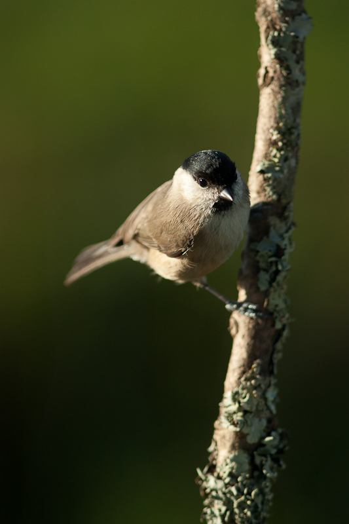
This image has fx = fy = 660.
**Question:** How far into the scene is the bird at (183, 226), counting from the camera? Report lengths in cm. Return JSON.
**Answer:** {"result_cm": 23.9}

